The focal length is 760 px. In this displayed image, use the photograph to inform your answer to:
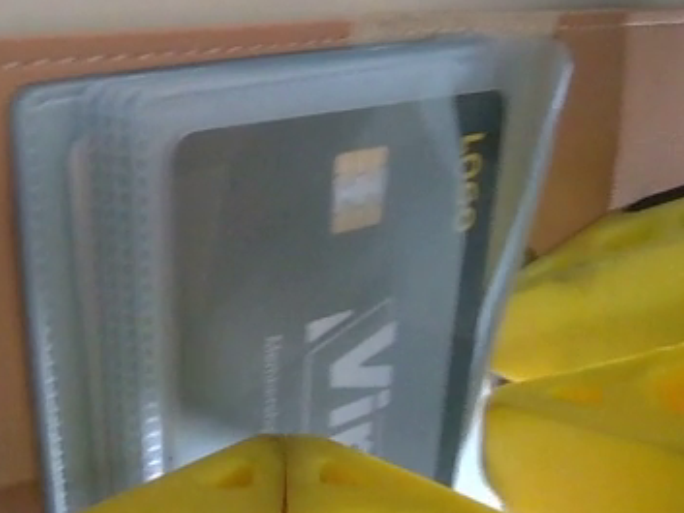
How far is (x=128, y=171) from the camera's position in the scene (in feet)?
0.257

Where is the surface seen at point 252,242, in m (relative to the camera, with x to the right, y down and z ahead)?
(-0.011, -0.002, 0.091)

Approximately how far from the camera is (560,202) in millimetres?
141

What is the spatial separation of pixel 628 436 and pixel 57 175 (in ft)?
0.221

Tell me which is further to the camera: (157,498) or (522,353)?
(522,353)

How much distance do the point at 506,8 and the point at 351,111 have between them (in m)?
0.046

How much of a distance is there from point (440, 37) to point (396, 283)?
0.037 metres

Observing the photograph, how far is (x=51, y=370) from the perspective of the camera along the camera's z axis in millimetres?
87

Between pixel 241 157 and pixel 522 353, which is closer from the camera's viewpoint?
pixel 241 157

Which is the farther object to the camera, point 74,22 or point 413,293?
point 413,293

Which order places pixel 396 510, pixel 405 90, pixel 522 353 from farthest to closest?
1. pixel 522 353
2. pixel 405 90
3. pixel 396 510

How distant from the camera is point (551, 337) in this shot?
13.6 cm

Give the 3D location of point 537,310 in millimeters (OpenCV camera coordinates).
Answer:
(33, 9, 135)

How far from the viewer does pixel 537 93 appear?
0.380 ft

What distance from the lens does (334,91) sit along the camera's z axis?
91 mm

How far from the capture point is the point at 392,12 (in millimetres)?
110

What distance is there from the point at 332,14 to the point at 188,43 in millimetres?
24

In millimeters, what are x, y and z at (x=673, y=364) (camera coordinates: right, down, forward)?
(39, 13, 95)

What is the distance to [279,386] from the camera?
101 millimetres

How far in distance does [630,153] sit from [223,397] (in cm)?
9.7

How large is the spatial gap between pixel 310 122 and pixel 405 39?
2.8 centimetres

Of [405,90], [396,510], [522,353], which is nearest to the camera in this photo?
[396,510]

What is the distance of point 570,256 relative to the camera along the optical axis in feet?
0.453
